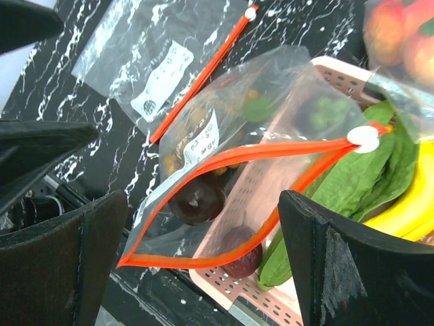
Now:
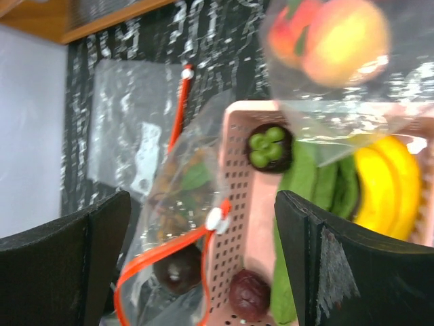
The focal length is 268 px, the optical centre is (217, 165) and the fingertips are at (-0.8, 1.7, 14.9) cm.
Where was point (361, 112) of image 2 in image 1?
out of view
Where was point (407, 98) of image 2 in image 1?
out of view
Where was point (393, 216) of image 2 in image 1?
out of view
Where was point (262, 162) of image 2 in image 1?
[321, 125]
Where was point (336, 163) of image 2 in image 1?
[390, 153]
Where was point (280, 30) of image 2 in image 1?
[391, 11]
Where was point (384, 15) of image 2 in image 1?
out of view
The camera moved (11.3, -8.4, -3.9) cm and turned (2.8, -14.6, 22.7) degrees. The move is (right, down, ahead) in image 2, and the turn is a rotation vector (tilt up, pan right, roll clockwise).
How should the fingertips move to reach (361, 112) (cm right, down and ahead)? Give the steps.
Same point in image 1: out of view, so can't triangulate
Estimated depth ≈ 23.2 cm
Right of the camera = (x − centre x) × depth ÷ focal length = (361 − 217) × 23.2 ÷ 268 = 12.5 cm
Down from the camera = (y − centre y) × depth ÷ focal length = (112 − 165) × 23.2 ÷ 268 = -4.6 cm
From the fingertips = (right, down, depth) − fingertips = (12.5, -4.6, 23.2) − (-0.8, 1.7, 14.9) = (13.3, -6.3, 8.3) cm
Between the fingers? no
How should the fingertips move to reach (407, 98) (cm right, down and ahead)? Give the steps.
Same point in image 1: out of view, so can't triangulate
Estimated depth ≈ 20.8 cm
Right of the camera ≈ 15.0 cm
Down from the camera ≈ -5.2 cm
From the fingertips = (right, down, depth) − fingertips = (15.0, -5.2, 20.8) − (-0.8, 1.7, 14.9) = (15.8, -6.9, 5.9) cm
Between the fingers? no
